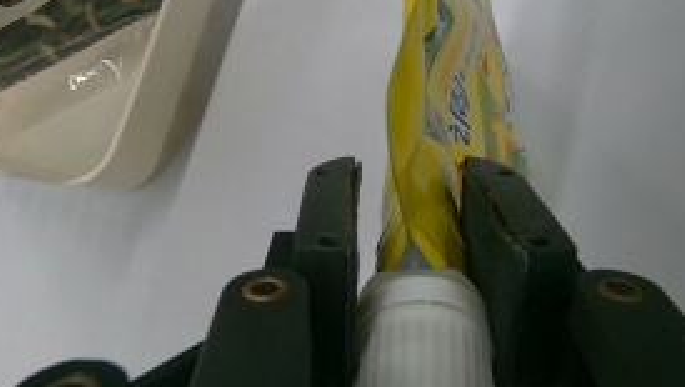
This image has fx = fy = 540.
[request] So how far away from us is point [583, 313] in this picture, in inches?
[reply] 2.7 in
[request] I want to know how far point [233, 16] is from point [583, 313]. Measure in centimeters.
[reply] 28.5 cm
